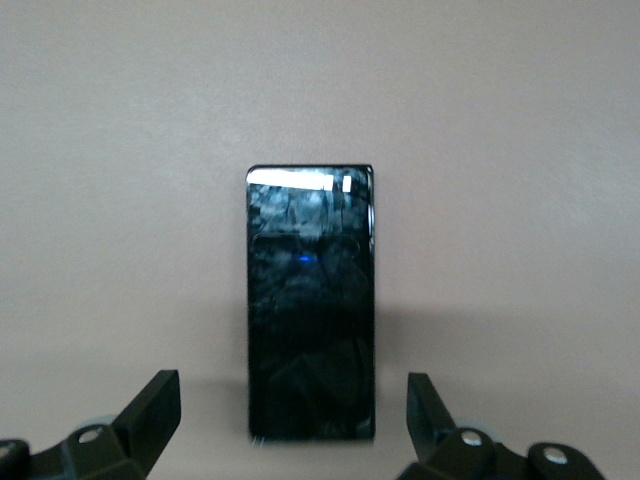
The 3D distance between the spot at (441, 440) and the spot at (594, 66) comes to 24.5 cm.
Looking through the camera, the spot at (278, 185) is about 21.5 cm away.
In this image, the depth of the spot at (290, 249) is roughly 21.5 cm.
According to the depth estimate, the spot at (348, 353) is 21.6 cm from the camera.
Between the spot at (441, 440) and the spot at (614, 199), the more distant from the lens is the spot at (614, 199).
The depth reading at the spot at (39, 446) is 22.6 cm.
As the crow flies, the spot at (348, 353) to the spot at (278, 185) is 10.1 cm.
